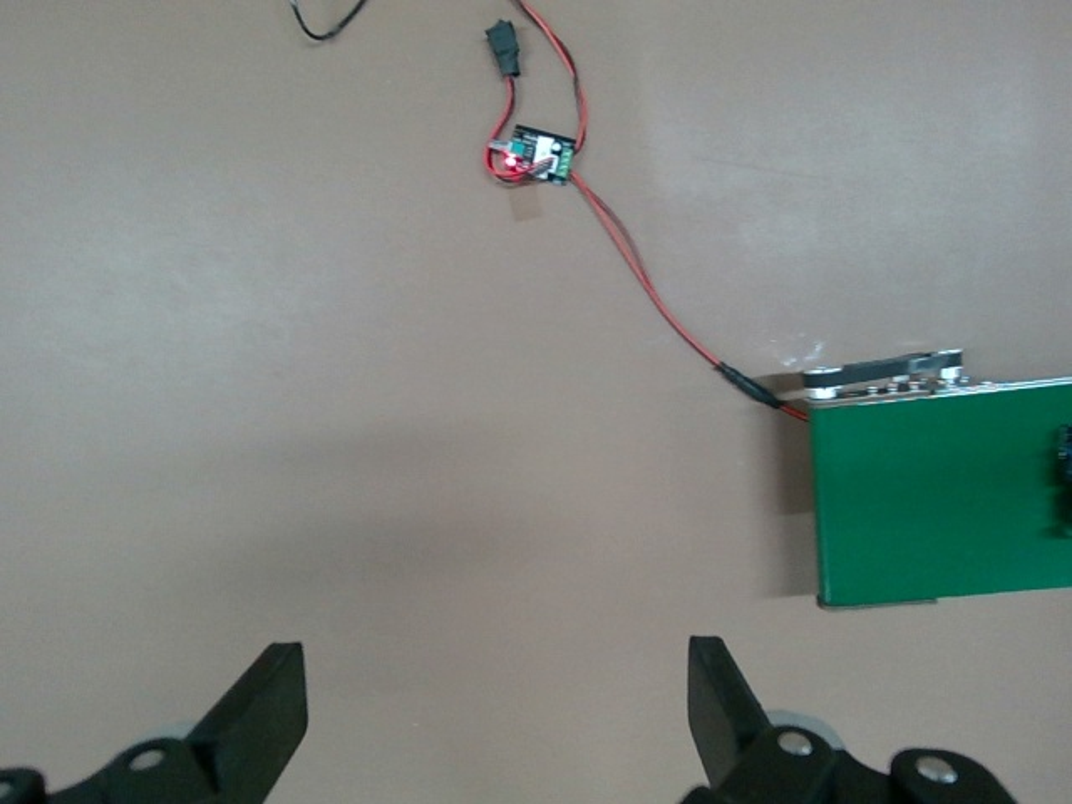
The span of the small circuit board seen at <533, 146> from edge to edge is 3.2 cm.
